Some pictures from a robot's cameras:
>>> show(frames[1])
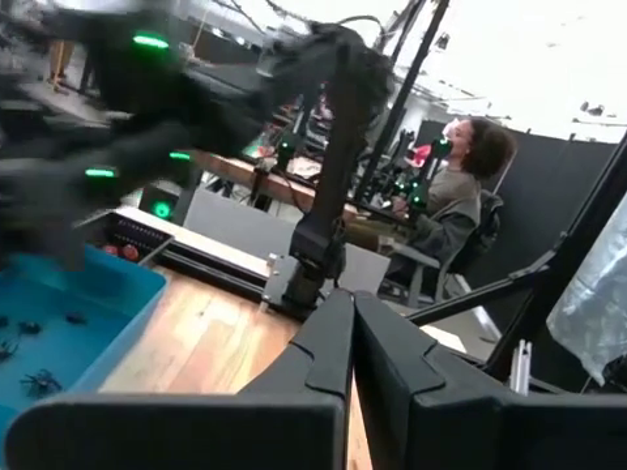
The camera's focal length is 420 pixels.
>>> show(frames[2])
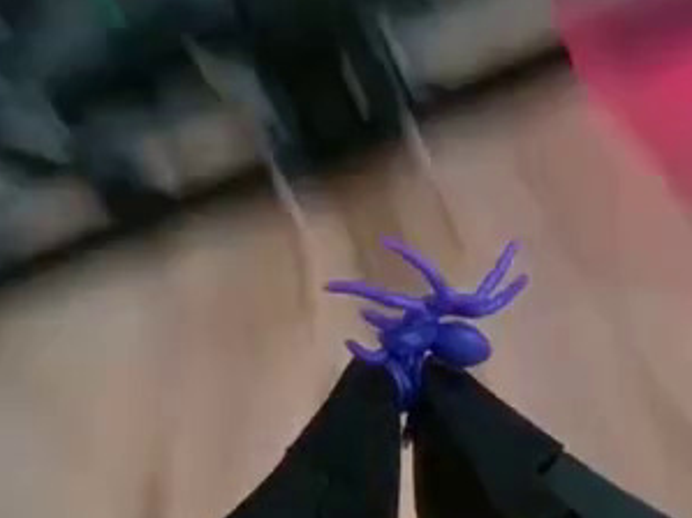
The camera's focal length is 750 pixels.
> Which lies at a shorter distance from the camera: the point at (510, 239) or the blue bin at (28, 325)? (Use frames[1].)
blue bin at (28, 325)
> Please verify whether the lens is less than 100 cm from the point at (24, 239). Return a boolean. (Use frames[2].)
True
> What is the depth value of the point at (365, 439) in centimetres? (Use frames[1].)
49
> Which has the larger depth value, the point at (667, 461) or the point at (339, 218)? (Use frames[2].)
point at (339, 218)
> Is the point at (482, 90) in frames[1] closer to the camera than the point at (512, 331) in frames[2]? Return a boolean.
False
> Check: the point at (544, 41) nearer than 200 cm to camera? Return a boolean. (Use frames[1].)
False
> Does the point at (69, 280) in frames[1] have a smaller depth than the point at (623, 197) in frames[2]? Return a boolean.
False
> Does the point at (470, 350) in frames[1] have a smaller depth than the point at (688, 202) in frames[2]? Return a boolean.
False
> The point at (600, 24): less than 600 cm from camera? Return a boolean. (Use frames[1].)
True
